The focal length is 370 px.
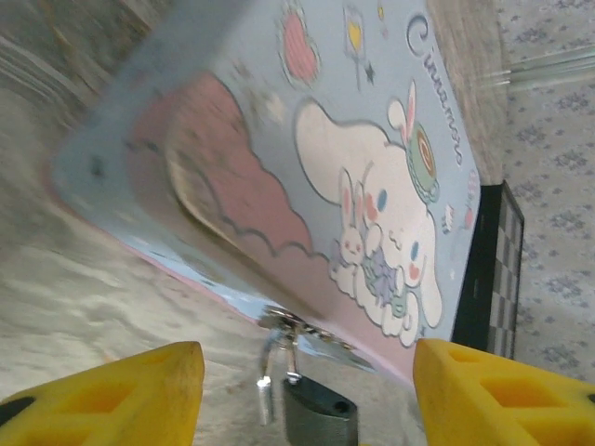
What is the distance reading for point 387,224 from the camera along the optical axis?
4.96 inches

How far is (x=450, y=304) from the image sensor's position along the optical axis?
0.593 feet

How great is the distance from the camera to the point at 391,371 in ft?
0.433

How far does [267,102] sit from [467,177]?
0.497ft

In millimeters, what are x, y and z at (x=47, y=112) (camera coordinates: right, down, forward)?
(-77, -34, 110)

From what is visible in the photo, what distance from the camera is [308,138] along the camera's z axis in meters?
0.092

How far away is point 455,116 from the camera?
0.177m

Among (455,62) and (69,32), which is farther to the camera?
(455,62)

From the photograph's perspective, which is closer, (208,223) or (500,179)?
(208,223)

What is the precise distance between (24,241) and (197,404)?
0.070m

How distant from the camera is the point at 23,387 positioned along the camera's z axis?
0.107m

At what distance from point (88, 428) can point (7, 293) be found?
2.80 inches

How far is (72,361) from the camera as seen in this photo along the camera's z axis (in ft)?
0.383

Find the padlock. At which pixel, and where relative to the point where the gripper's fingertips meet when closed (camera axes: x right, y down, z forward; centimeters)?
(318, 413), offset (0.4, 3.1, 3.2)

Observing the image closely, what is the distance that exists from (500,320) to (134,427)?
0.495 m

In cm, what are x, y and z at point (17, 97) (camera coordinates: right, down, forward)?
(-8.2, -3.6, 10.4)

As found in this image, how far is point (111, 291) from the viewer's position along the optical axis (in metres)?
0.126

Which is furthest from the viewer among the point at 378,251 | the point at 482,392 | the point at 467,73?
the point at 467,73
